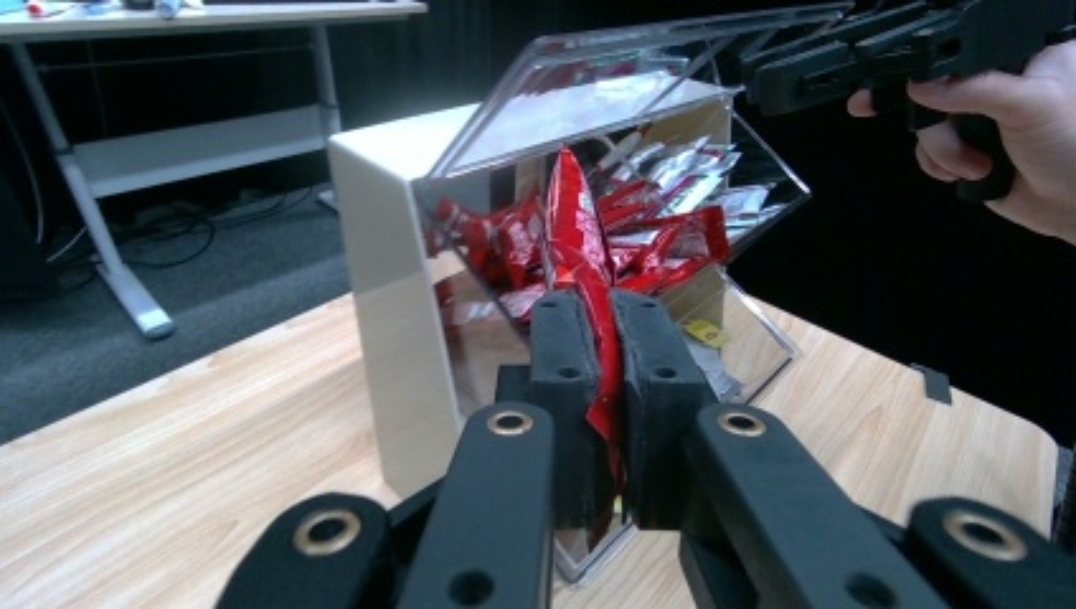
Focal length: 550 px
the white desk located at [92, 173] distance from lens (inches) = 58
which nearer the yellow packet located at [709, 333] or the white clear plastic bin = white clear plastic bin
